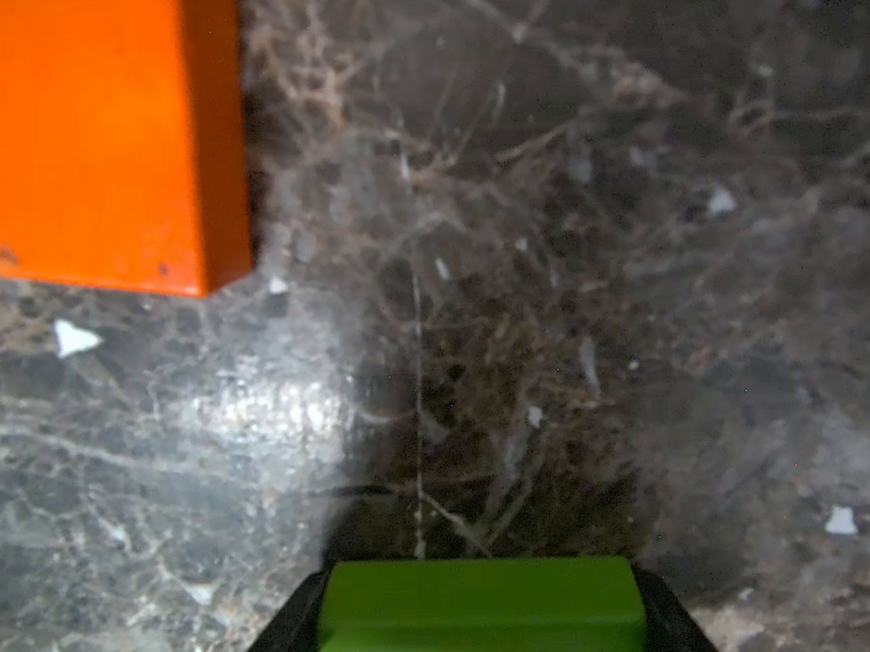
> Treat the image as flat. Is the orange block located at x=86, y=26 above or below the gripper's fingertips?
above
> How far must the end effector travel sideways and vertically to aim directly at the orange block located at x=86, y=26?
4.5 cm to the left, 9.5 cm up
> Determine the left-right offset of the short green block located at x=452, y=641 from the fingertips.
0.5 cm to the left
